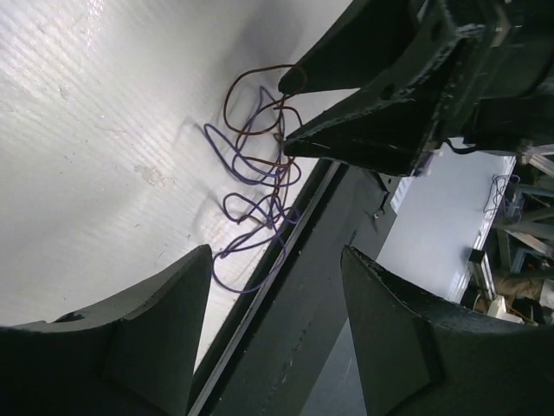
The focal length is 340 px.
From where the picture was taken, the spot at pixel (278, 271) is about 29.5 cm away.
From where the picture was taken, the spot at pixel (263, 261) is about 27.9 cm away.
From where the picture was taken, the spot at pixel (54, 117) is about 15.5 cm away.
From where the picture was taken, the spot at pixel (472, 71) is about 14.0 cm away.
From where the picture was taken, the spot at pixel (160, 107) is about 18.8 cm away.
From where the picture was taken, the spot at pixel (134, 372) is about 7.1 cm away.
